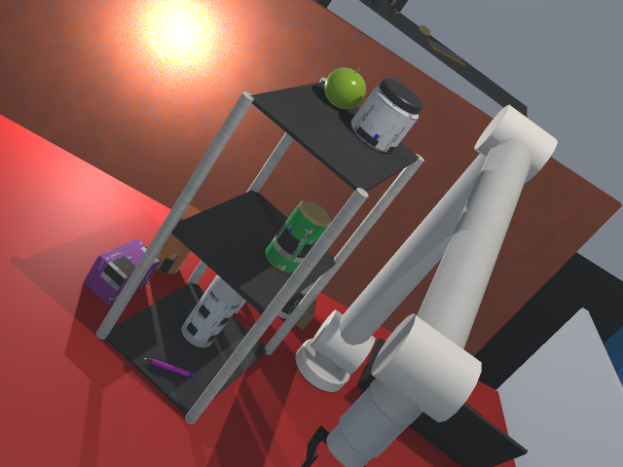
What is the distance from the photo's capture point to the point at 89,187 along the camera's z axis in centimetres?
165.0

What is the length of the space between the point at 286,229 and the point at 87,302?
41.7cm

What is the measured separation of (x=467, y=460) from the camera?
5.293 feet

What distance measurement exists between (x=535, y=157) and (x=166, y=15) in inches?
39.10

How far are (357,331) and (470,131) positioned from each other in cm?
67.3

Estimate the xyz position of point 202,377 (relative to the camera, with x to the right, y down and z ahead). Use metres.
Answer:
(-0.206, 0.272, 1.387)

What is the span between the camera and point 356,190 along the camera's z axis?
3.438ft

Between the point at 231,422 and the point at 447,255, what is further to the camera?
the point at 231,422

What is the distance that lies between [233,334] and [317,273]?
28.1 centimetres

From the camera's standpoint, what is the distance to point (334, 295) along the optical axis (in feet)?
7.091

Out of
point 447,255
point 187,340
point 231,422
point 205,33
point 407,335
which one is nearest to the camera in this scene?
point 407,335

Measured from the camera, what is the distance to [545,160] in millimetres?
1239

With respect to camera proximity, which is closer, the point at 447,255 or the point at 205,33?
the point at 447,255

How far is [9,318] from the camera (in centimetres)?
124.2

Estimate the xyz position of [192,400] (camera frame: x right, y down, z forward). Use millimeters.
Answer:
(-216, 303, 1327)

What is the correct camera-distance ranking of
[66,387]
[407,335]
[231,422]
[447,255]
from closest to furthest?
[407,335] < [447,255] < [66,387] < [231,422]

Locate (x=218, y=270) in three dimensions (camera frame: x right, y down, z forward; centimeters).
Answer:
(-15.1, 6.1, 119.1)

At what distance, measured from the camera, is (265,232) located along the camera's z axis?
4.491 ft

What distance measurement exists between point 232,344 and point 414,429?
46.7 cm

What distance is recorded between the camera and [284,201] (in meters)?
2.015

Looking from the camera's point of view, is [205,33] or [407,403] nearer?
[407,403]

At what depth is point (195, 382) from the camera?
4.476ft

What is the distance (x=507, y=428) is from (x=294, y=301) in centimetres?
67.5
